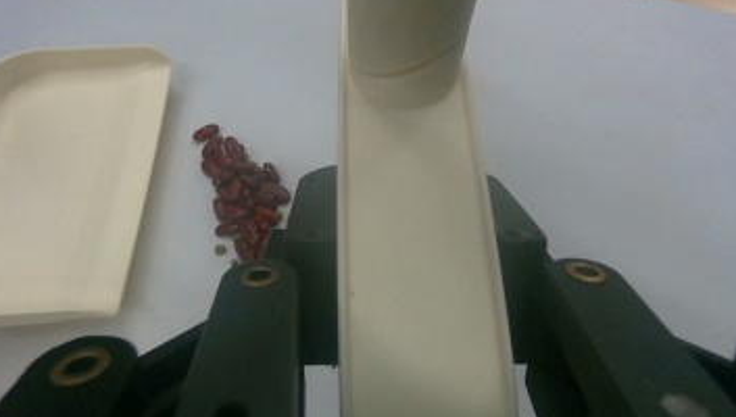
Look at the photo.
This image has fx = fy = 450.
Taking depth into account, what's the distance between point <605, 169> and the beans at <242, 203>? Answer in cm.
18.7 cm
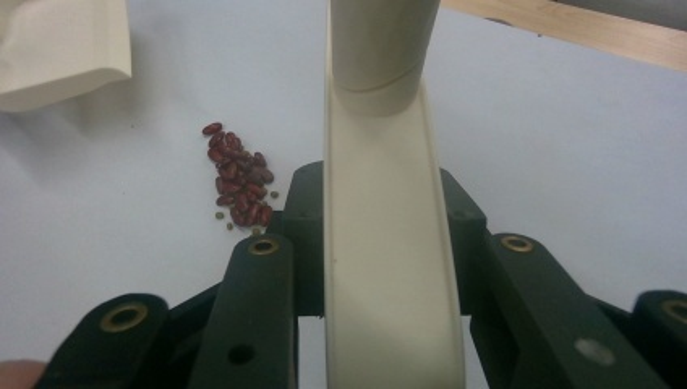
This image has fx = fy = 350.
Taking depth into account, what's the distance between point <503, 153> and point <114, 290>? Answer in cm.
26.8 cm
